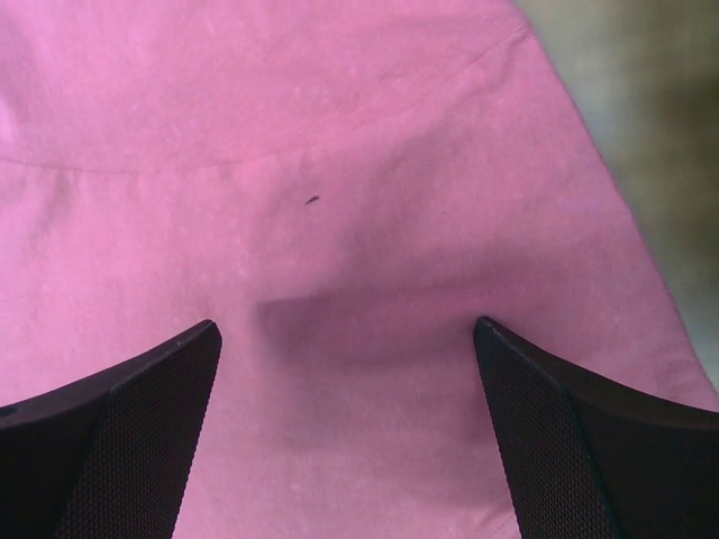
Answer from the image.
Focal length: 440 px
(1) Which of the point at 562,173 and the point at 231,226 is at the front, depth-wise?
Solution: The point at 562,173, by the look of it.
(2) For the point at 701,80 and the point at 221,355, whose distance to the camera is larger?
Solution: The point at 221,355 is further.
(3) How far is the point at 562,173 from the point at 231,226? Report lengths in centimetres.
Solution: Around 11.7 cm, point to point.
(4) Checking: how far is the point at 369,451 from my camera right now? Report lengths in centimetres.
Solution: The camera is 16.7 cm from the point at 369,451.
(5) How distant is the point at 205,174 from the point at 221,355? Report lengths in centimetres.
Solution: ~7.1 cm
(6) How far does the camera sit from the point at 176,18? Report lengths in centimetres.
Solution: The camera is 16.2 cm from the point at 176,18.
